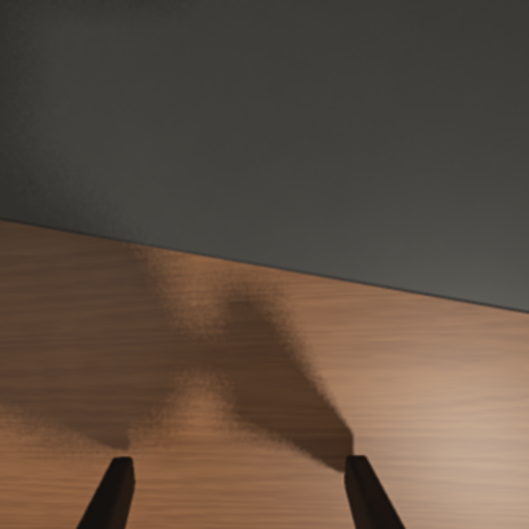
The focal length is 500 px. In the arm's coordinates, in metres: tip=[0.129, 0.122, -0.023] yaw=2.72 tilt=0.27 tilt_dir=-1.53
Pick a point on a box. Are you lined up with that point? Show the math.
Box: pixel (274, 125)
Where the gripper would land: (243, 455)
Error right in the image ≈ 0.011 m
Error up in the image ≈ 0.094 m
Image right, in the arm's axes = (cos(yaw), sin(yaw)) = (cos(2.72), sin(2.72)) = (-0.912, 0.409)
Image up, in the arm's axes = (-sin(yaw), cos(yaw)) = (-0.409, -0.912)
Move = error right × image right + error up × image up = 0.011 × (-0.912, 0.409) + 0.094 × (-0.409, -0.912) = (-0.048, -0.081) m
Target = tip + move = (0.129, 0.122) + (-0.048, -0.081) = (0.081, 0.041) m
Distance to move = √((-0.048)² + (-0.081)²) = 0.094 m
Lined up (within 0.02 m)? 0.094 ≥ 0.02, so no
